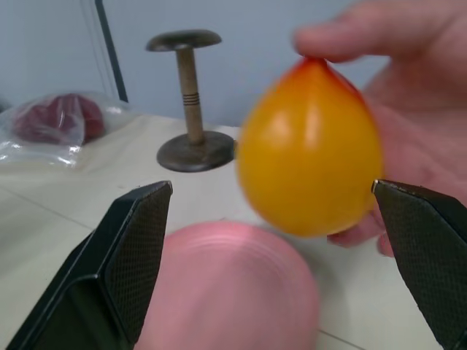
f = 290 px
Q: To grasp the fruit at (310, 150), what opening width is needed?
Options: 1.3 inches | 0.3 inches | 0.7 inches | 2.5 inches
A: 2.5 inches
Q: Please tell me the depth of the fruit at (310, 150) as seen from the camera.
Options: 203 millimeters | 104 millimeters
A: 104 millimeters
